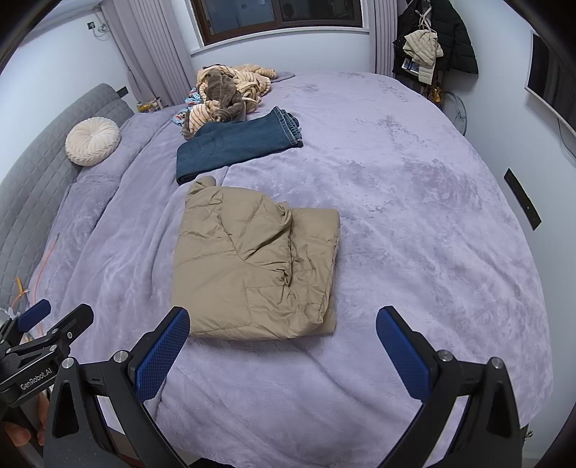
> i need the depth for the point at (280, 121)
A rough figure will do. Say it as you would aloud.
six hundred eighty-seven millimetres
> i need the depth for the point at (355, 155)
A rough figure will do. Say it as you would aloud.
five hundred eighty-five millimetres
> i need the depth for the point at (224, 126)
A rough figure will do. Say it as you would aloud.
seven hundred fourteen millimetres
